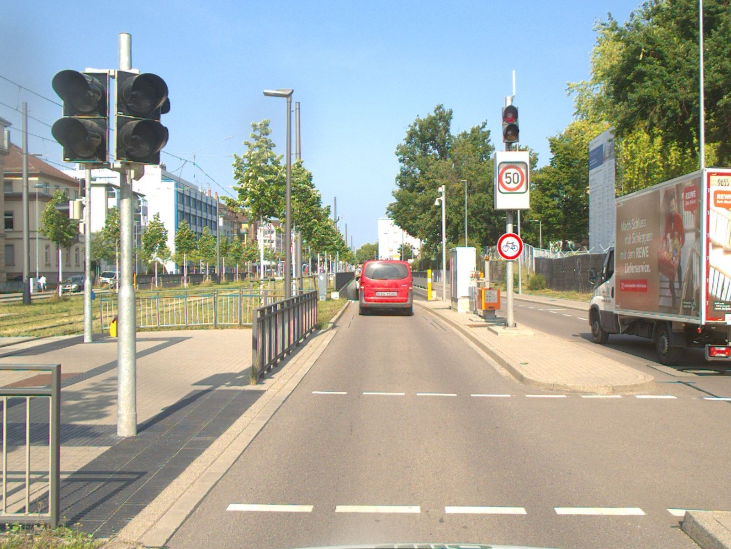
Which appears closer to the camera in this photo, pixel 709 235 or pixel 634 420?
pixel 634 420

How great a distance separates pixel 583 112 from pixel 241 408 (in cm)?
6018

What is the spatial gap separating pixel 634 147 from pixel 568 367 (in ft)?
161

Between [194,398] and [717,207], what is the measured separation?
7579mm

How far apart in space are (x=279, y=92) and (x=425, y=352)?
5.36 meters

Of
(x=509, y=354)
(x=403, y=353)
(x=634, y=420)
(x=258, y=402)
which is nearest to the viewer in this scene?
(x=634, y=420)

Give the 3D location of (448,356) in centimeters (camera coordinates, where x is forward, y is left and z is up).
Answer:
(1313, -148, -140)

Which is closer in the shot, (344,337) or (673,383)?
(673,383)

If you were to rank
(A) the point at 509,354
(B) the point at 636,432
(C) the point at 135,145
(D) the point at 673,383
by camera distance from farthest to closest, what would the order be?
(A) the point at 509,354 > (D) the point at 673,383 > (B) the point at 636,432 > (C) the point at 135,145

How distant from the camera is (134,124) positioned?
635cm

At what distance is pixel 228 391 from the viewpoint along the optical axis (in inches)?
356

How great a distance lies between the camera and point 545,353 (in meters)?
12.6

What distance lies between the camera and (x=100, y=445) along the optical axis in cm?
641

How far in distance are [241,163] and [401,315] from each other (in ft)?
24.7

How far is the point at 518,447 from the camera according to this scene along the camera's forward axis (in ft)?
21.1

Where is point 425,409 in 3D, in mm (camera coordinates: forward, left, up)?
(8222, -671, -1431)

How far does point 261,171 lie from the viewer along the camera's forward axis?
21819 millimetres

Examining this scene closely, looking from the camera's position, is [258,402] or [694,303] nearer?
[258,402]

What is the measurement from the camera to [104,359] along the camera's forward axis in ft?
40.5

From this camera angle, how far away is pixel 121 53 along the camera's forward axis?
6.72 m

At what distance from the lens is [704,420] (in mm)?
7655

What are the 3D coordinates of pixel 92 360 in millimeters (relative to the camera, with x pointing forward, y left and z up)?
(12330, 4483, -1345)

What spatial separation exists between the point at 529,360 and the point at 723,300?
298 centimetres
